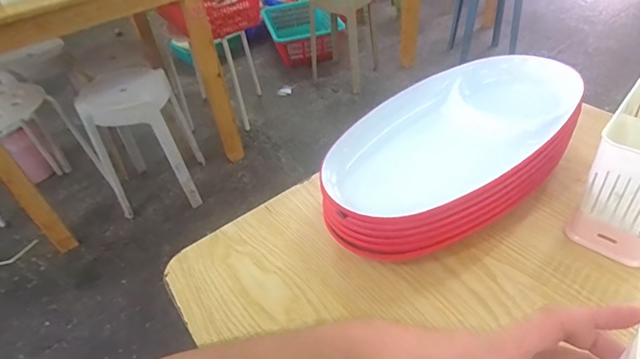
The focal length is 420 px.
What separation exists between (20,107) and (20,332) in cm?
76.9

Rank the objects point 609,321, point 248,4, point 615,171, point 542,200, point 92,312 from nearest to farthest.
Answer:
1. point 609,321
2. point 615,171
3. point 542,200
4. point 92,312
5. point 248,4

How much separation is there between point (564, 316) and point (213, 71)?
1.481 metres

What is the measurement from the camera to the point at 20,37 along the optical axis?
1.151 meters

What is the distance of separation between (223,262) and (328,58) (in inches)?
78.77

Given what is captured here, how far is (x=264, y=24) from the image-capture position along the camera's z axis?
245.0 cm

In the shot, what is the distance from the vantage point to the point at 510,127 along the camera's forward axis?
472 millimetres

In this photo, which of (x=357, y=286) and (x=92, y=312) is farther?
(x=92, y=312)

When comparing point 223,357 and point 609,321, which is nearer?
point 609,321

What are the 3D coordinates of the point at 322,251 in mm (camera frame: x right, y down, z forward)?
(4, 77, 452)

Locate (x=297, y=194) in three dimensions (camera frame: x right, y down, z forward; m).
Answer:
(-0.028, 0.018, 0.521)

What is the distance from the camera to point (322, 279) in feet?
1.399

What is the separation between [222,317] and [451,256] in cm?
23.4

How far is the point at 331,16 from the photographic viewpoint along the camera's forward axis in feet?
7.052

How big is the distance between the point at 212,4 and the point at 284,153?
66.5 cm

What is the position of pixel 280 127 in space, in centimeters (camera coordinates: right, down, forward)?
(-18.1, -24.1, 193.1)

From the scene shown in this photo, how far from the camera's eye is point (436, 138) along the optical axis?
1.592 ft

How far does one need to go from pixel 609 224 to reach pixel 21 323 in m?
1.561

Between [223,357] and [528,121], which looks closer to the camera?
[223,357]

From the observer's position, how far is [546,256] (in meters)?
0.412

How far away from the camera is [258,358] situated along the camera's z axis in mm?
295

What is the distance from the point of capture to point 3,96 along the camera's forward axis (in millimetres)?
1549

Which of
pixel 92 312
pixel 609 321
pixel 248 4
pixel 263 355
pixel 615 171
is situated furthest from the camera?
pixel 248 4
